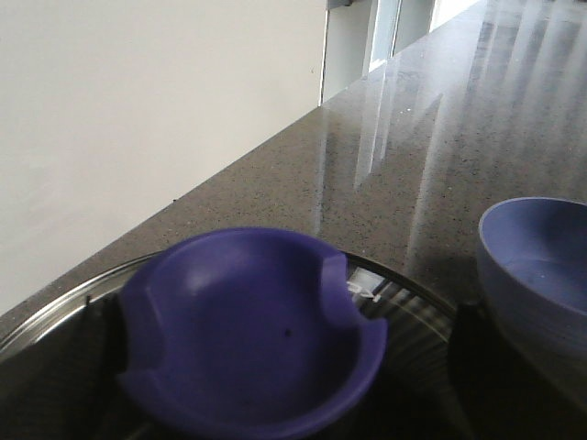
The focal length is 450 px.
Measured left/right from the fingertips, the light blue bowl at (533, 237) sits twenty-two centimetres to the right.
In the gripper's forward direction, the gap from the tips to the light blue bowl measures twenty-seven centimetres.
